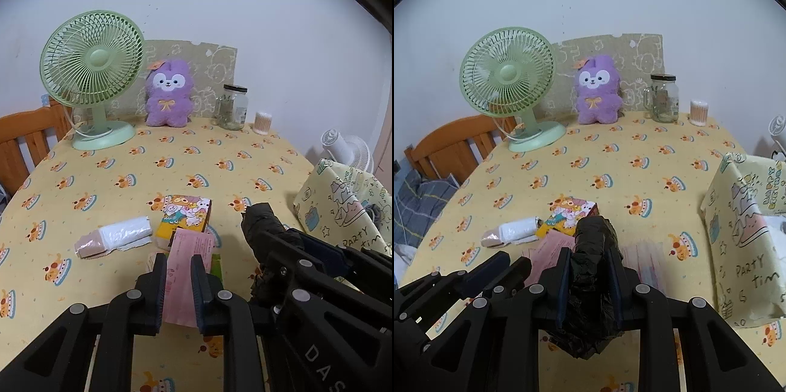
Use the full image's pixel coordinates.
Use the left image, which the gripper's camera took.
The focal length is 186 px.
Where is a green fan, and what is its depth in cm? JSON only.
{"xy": [92, 69], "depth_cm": 23.5}
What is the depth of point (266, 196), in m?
0.281
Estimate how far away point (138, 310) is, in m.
0.070
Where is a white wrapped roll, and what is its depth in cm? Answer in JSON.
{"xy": [117, 237], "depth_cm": 19.7}
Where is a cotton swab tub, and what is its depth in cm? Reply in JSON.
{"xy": [262, 122], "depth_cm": 49.4}
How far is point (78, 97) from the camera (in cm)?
27.1
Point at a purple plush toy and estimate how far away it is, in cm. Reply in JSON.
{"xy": [168, 93], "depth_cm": 43.8}
